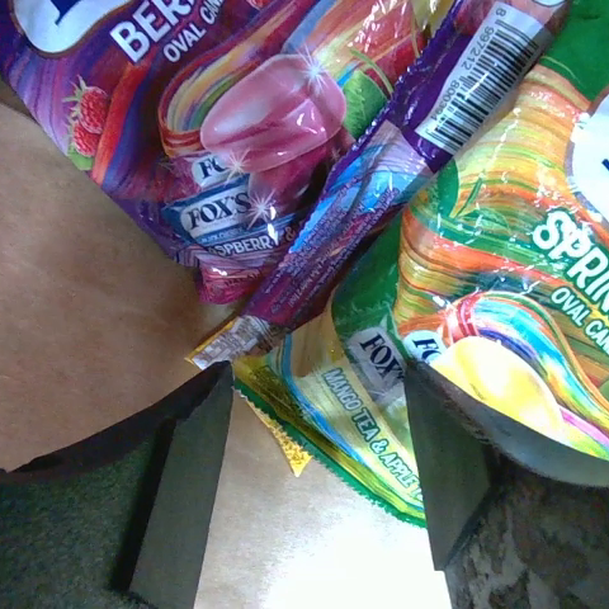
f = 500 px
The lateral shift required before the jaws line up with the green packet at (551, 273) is 63 millimeters to the right.
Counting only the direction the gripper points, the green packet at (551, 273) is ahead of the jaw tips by 12 millimeters.
